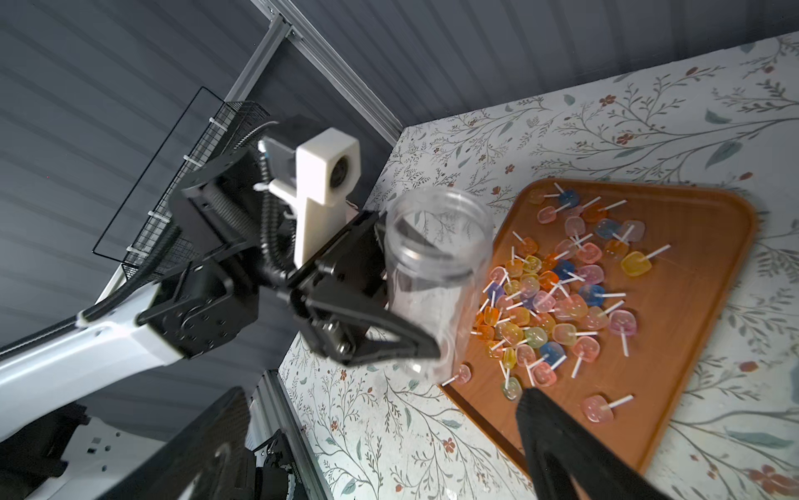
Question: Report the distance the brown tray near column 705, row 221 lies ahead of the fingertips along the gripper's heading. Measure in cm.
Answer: 17.9 centimetres

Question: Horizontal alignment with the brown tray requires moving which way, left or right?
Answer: right

